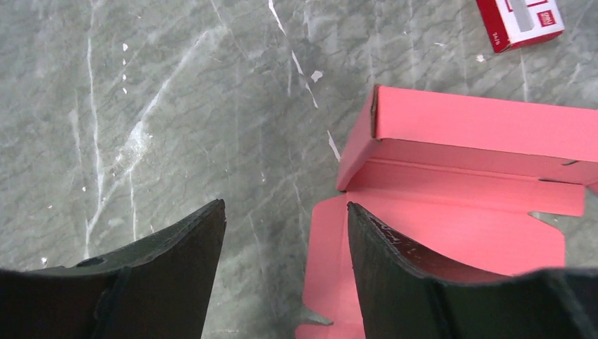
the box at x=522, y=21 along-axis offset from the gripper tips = 11.5 centimeters
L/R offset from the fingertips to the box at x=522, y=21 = Right: 14.7 centimeters
